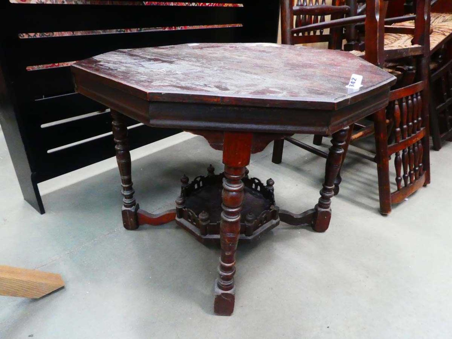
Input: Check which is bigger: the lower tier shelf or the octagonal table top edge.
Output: The octagonal table top edge
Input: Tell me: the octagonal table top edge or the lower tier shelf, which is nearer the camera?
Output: The octagonal table top edge
